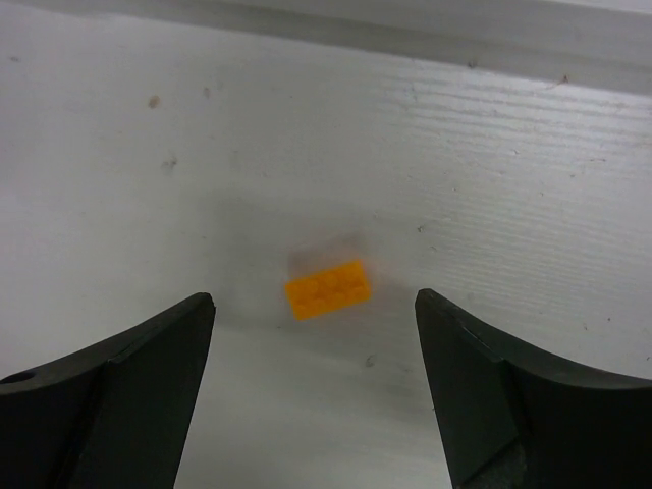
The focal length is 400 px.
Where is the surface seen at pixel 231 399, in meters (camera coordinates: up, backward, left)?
(-0.071, -0.187, 0.045)

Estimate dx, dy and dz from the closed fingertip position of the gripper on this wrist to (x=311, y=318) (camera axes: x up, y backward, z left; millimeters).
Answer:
(-11, -25, 2)

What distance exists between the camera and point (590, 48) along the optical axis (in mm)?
138

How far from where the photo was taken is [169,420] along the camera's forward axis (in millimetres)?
108

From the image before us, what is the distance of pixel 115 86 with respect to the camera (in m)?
0.173

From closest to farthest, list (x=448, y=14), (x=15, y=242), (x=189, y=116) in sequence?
(x=448, y=14)
(x=189, y=116)
(x=15, y=242)

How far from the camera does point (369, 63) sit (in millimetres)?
153

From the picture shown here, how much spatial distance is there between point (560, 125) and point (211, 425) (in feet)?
0.645

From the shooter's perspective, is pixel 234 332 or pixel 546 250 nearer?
pixel 546 250

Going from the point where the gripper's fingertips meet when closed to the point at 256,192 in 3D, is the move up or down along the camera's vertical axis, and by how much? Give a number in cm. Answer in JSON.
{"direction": "up", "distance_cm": 4.2}

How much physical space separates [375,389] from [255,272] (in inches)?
2.86

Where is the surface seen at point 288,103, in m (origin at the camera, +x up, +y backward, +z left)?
(0.058, -0.161, 0.016)

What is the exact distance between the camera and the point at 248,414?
0.613ft

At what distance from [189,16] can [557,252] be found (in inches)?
6.81

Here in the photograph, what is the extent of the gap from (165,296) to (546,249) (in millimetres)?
163

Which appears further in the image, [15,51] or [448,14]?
[15,51]

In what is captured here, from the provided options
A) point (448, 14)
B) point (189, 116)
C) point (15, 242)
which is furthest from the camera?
point (15, 242)

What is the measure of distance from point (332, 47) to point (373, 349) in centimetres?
12.3

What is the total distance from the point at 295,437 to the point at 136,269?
107 millimetres

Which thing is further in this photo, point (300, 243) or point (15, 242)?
point (15, 242)

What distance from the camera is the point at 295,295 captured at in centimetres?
16.3

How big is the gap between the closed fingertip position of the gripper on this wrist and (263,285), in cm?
3.5

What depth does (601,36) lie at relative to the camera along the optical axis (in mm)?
137

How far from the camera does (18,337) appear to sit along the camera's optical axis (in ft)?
0.665

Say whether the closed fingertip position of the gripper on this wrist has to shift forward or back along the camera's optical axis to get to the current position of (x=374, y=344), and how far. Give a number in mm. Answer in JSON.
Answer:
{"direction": "forward", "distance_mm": 22}

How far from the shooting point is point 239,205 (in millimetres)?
171

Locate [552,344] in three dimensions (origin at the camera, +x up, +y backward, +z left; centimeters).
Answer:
(-3.9, -15.8, -8.9)
